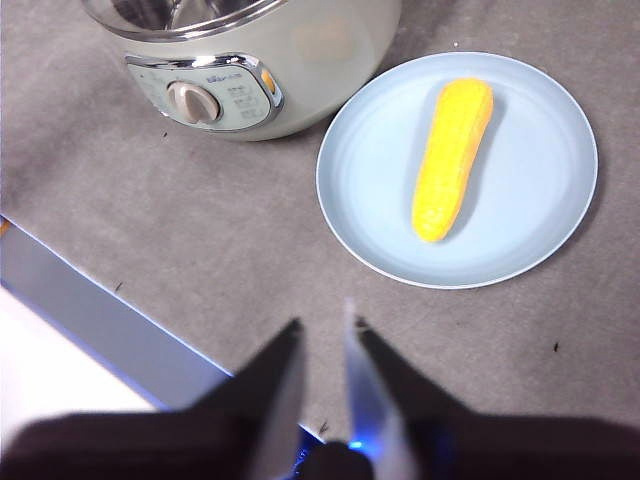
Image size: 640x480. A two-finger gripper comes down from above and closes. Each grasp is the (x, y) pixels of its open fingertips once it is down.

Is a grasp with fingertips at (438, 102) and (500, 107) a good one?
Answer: No

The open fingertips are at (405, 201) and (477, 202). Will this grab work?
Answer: Yes

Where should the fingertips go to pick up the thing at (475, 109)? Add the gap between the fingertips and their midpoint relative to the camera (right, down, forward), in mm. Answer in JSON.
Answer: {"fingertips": [[412, 163], [487, 173]], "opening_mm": 56, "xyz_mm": [93, -54, 345]}

